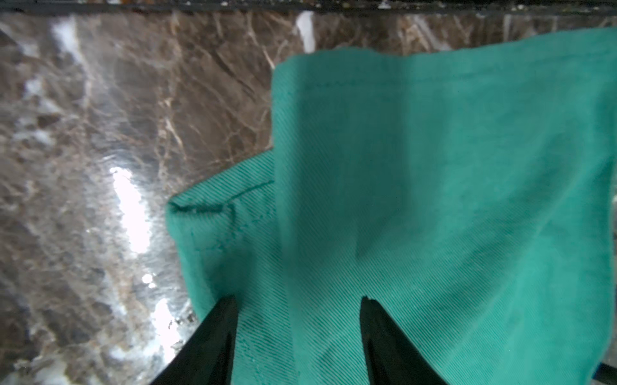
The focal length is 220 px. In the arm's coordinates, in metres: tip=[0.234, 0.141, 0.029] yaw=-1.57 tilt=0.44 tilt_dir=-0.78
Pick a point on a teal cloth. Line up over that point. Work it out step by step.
Teal cloth: pixel (425, 195)
Spot straight below the gripper: (297, 293)
Gap right in the image ≈ 0.071 m
Gap up in the image ≈ 0.042 m
Image right, in the arm's axes = (cos(yaw), sin(yaw)) = (cos(-1.57), sin(-1.57)) = (0.001, -1.000)
Image up, in the arm's axes = (-sin(yaw), cos(yaw)) = (1.000, 0.001)
Move = gap right · image right + gap up · image up = 0.071 · (0.001, -1.000) + 0.042 · (1.000, 0.001) = (0.042, -0.071) m
Goal = tip + move = (0.234, 0.141) + (0.042, -0.071) = (0.276, 0.070) m
Distance to move = √(0.042² + (-0.071)²) = 0.082 m
Lined up to begin with (within 0.02 m)? 0.082 ≥ 0.02, so no
